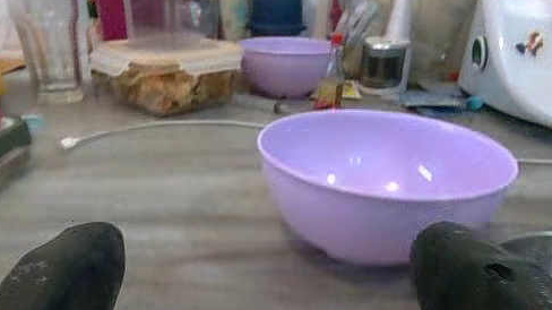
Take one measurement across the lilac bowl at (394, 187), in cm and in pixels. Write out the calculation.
True size: about 11.5 cm
Edge pixels: (269, 187), (510, 187)
Size in pixels = 510 - 269 = 241 px
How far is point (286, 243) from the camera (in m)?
0.285
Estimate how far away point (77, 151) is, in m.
0.423
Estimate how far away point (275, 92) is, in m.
0.593
